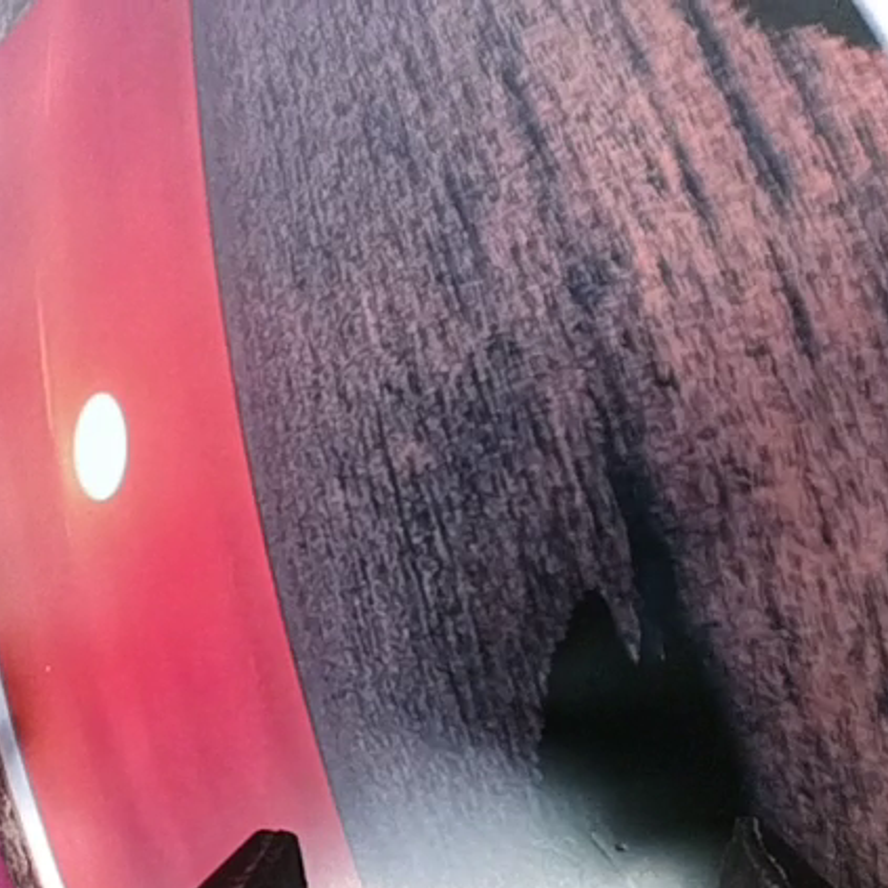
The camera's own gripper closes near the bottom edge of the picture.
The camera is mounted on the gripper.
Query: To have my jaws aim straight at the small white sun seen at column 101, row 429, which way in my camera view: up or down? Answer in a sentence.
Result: For the jaws to point directly at the small white sun seen at column 101, row 429, the camera frame direction is up.
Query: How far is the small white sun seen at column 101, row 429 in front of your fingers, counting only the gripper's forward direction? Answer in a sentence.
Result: The forward offset of the small white sun seen at column 101, row 429 from the gripper's fingertips along the gripper's axis is 8.7 cm.
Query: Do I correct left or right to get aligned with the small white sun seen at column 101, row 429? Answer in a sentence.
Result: From the hand's current position, the small white sun seen at column 101, row 429 is to the left.
